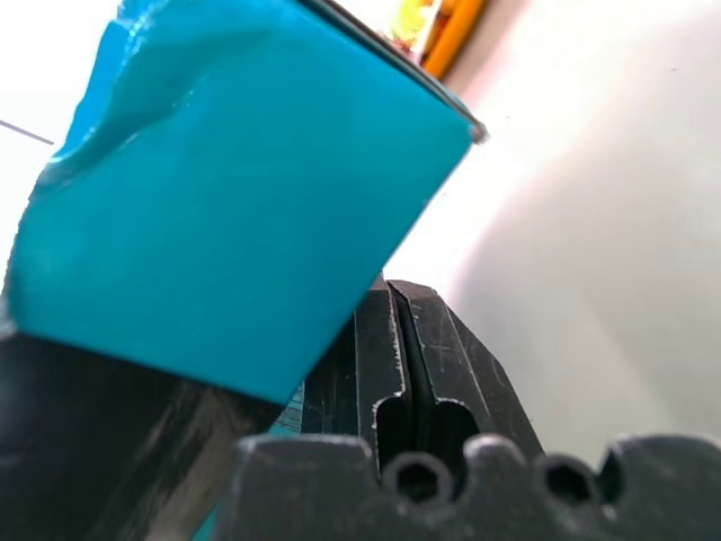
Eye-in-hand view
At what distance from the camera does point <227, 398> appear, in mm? about 62 millimeters
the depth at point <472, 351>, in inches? about 2.7 inches
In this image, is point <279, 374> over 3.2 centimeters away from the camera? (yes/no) yes
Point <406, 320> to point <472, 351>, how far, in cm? about 1.1 centimeters
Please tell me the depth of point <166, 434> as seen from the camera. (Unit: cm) about 6.3 centimeters
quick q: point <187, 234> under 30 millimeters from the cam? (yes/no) no
